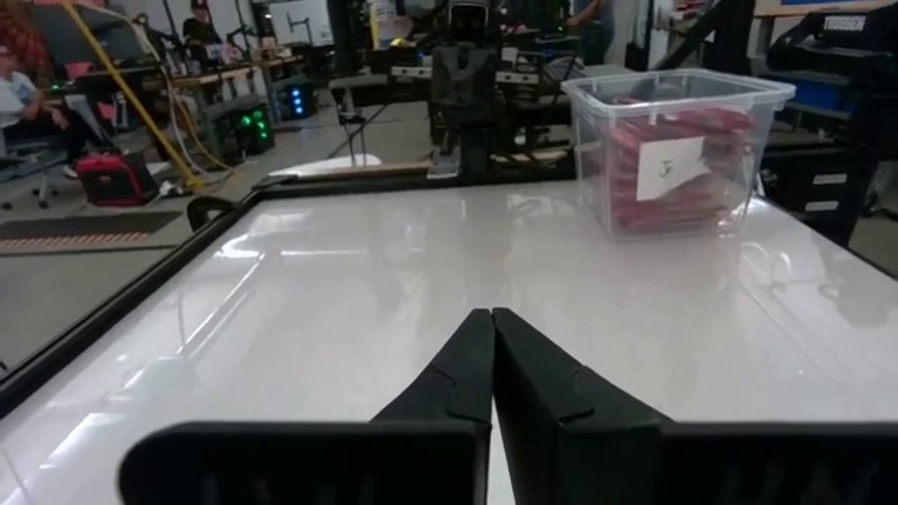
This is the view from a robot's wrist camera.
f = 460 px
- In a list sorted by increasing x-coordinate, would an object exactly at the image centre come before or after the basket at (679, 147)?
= before
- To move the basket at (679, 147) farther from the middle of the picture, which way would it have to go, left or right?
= right
